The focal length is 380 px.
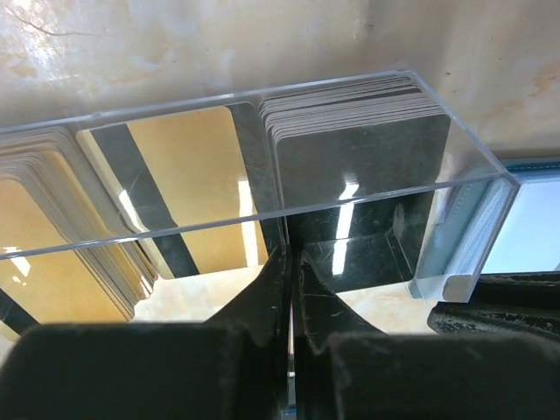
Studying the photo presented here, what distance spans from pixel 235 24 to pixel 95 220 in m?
0.085

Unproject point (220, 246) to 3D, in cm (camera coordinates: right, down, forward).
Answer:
(-2.7, 1.6, 17.2)

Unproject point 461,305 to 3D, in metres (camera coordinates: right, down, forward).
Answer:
(0.061, 0.032, 0.125)

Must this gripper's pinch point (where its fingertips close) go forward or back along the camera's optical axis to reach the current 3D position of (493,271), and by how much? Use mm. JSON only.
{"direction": "forward", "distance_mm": 56}

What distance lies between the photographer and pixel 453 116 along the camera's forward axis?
11.1 cm

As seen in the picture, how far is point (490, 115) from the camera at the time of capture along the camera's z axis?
14.8cm

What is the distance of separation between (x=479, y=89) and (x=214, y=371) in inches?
5.83

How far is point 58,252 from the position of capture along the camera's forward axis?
5.38 inches

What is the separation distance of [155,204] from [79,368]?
0.394 feet

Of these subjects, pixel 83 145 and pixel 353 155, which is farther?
pixel 83 145

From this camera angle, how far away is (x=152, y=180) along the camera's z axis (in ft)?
0.465

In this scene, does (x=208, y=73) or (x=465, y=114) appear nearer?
(x=208, y=73)

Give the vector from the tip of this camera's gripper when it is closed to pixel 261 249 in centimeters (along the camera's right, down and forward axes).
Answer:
(-1.3, -0.1, 2.8)

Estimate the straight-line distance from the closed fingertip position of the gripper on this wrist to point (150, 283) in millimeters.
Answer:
74

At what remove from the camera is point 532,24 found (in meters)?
0.125

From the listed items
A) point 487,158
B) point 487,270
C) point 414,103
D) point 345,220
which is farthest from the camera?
point 487,270

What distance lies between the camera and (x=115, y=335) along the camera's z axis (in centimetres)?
3.3

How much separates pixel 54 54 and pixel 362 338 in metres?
0.128

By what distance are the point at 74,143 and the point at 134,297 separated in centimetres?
7.4

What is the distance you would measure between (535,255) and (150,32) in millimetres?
211

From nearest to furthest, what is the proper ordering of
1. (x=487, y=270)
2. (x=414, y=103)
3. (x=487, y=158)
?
(x=487, y=158) < (x=414, y=103) < (x=487, y=270)

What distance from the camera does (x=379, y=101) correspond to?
122mm

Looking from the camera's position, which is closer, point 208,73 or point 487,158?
point 487,158

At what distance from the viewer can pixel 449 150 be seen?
105 millimetres

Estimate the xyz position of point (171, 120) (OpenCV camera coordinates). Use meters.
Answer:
(-0.037, -0.031, 0.131)

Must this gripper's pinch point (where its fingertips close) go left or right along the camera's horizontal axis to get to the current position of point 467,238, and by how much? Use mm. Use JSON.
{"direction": "right", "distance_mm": 53}

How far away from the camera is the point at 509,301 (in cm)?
11.7
